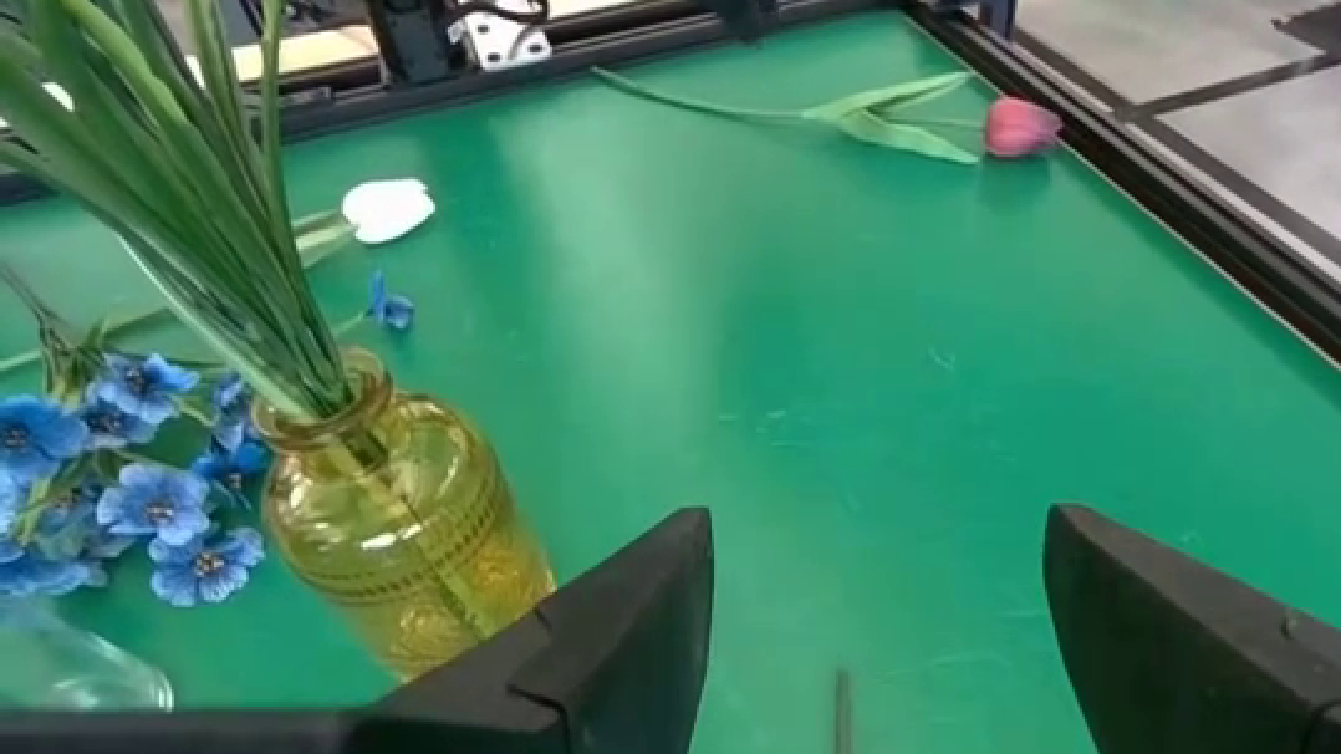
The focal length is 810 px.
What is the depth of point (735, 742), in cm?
26.4
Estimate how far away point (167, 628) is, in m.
0.300
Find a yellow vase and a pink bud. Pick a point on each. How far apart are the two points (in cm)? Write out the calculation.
Yellow vase: pixel (401, 533), depth ≈ 21.8 cm
Pink bud: pixel (1021, 128), depth ≈ 47.9 cm
Difference across the image ≈ 31.8 cm
Depth difference = 47.9 - 21.8 = 26.1 cm
Straight-line distance = √(difference across the image² + depth difference²) = √(31.8² + 26.1²) = 41.1 cm
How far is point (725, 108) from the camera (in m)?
0.546
